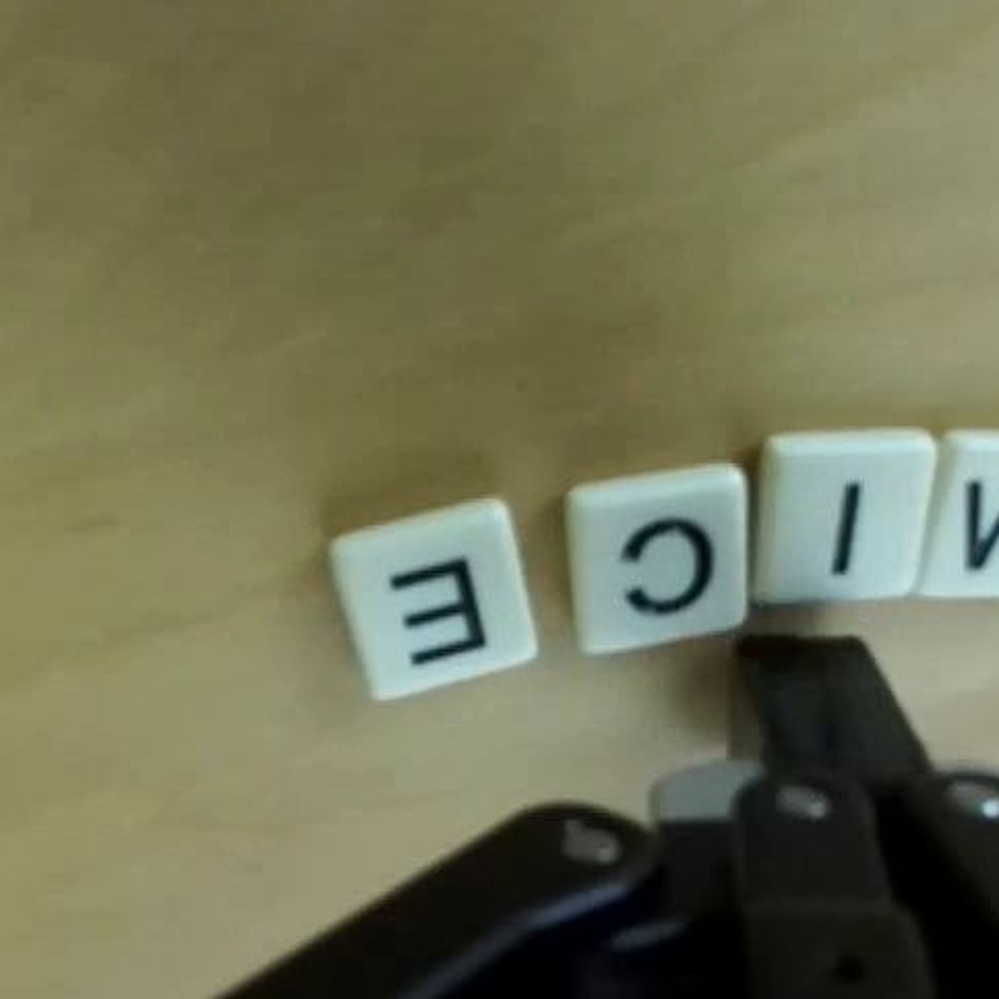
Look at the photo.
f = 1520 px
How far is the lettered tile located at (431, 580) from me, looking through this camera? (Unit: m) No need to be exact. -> 0.15 m
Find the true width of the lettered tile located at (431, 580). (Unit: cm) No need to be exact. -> 2 cm
